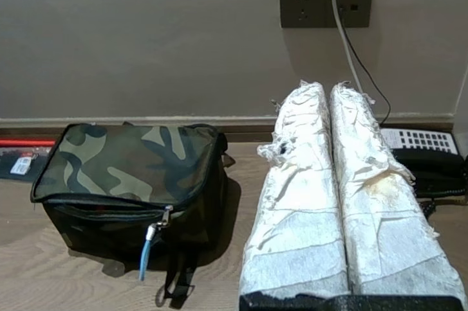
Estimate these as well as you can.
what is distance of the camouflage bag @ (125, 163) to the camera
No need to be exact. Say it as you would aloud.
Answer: seventy-seven centimetres
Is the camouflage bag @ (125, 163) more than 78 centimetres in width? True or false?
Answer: false
